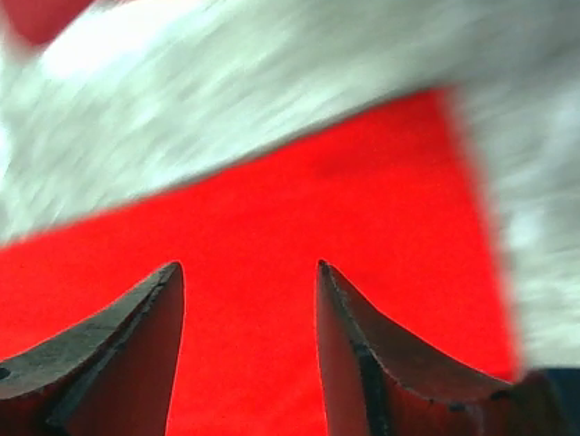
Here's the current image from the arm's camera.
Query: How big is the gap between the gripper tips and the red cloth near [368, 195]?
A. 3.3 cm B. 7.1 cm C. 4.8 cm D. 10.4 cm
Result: B
